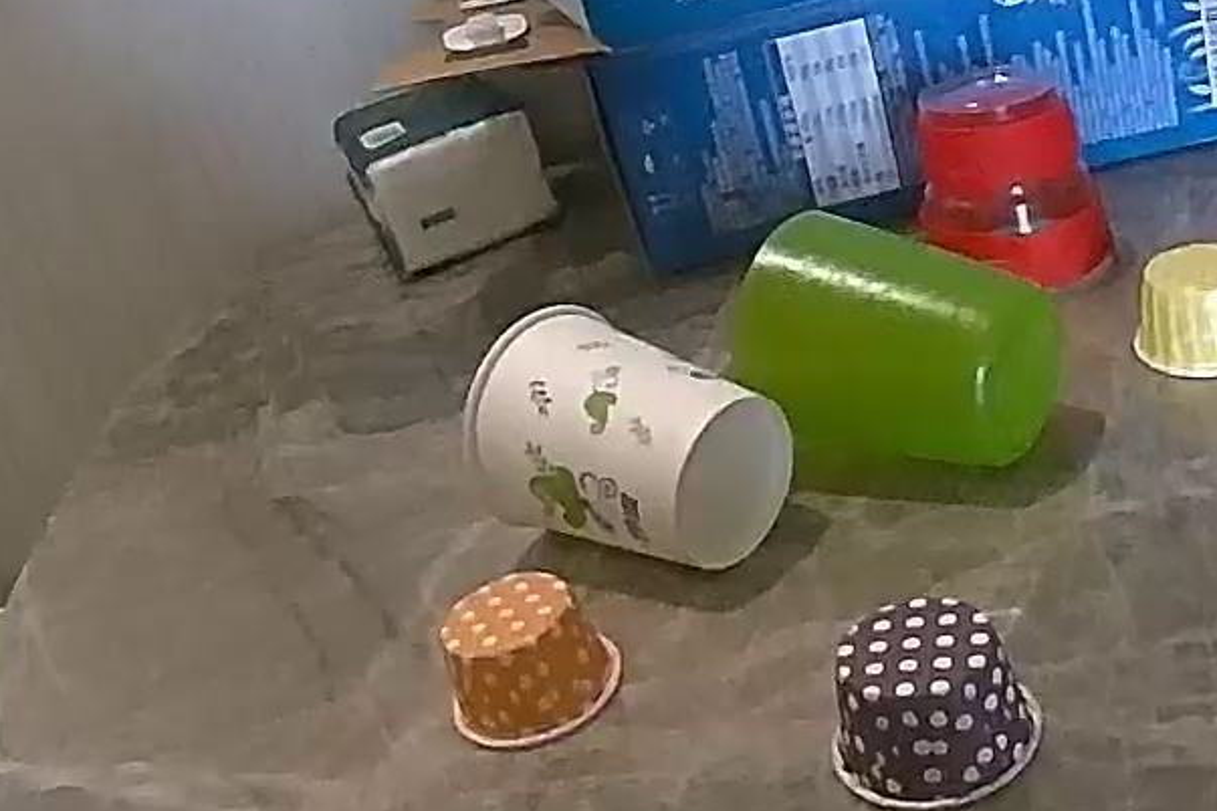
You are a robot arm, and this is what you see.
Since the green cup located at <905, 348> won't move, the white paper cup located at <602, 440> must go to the right in the image to meet it.
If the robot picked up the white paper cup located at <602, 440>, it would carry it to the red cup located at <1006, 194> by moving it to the right in the frame.
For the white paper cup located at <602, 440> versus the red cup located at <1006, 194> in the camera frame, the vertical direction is down.
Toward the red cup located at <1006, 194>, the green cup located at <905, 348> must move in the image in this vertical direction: up.
